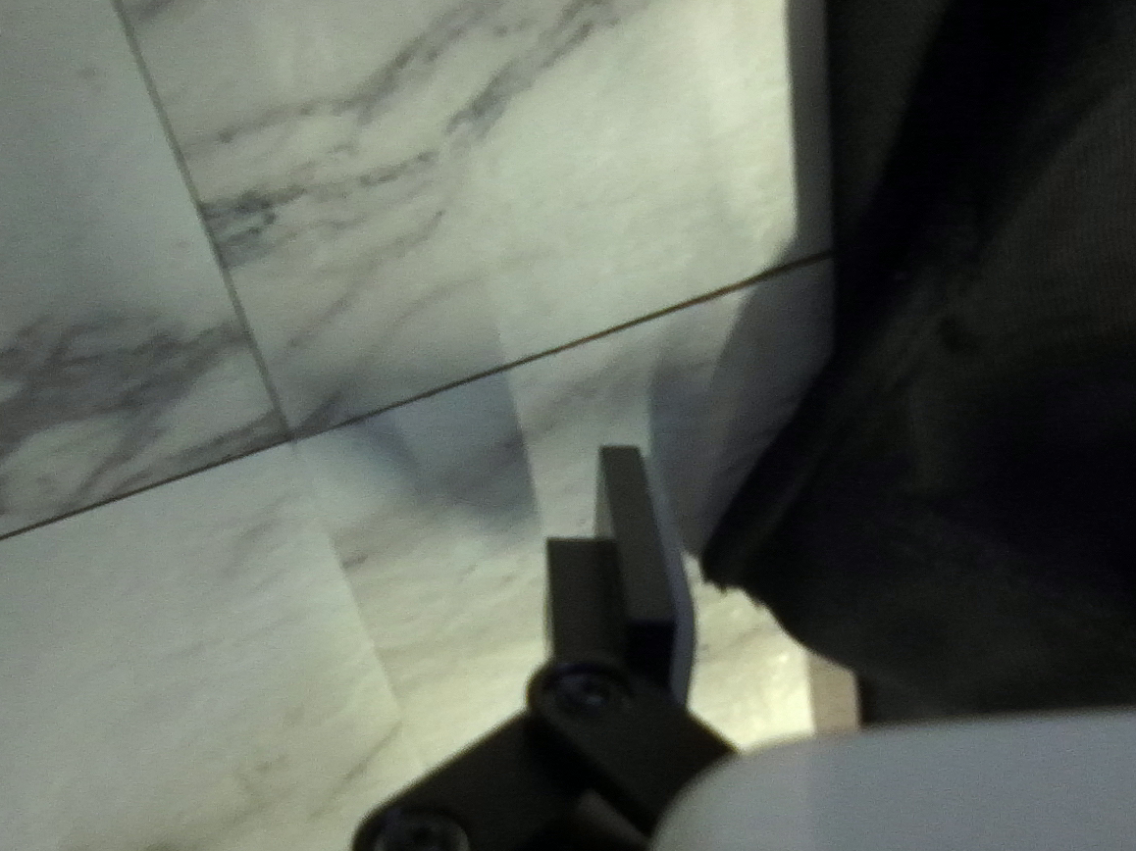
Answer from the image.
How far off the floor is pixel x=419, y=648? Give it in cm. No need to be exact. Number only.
0

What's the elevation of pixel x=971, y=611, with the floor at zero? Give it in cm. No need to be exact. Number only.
2

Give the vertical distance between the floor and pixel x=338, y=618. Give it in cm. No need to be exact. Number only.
0

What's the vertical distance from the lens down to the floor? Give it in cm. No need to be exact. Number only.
16

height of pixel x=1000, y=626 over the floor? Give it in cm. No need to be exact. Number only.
2

